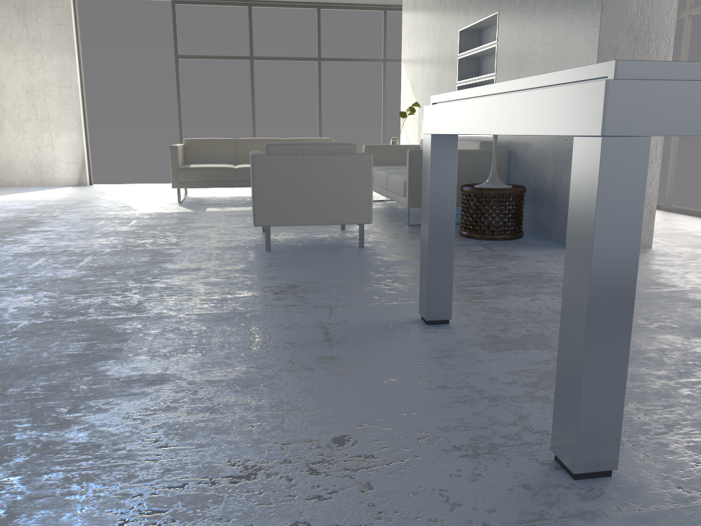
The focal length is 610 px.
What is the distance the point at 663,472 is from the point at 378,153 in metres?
5.31

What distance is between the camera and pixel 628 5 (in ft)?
11.5

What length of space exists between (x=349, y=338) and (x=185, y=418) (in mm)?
748

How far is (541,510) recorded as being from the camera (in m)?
1.19

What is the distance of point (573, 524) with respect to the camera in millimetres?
1147

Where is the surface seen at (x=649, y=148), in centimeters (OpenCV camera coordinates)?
(57, -22, 115)

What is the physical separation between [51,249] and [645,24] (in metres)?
3.86

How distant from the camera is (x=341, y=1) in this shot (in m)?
8.46

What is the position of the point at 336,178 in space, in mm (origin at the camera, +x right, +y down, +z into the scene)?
(-87, -523, 3754)

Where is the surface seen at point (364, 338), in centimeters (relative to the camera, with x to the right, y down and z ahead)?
(5, 27, 218)

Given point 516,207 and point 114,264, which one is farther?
point 516,207

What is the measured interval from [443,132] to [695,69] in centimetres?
95

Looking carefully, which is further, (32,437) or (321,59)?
(321,59)

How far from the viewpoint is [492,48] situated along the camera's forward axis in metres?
5.15

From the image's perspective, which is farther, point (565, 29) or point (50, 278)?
point (565, 29)

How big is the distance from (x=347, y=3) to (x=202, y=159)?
3434 millimetres

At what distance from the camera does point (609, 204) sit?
116 cm

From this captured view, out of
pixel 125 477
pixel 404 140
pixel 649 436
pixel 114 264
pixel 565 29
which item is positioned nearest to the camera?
pixel 125 477

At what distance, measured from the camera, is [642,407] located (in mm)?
1635

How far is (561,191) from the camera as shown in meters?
4.02

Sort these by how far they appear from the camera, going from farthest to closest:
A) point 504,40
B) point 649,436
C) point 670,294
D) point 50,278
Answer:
point 504,40 > point 50,278 > point 670,294 > point 649,436

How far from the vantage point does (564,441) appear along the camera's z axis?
4.31 ft

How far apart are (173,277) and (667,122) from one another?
248 cm
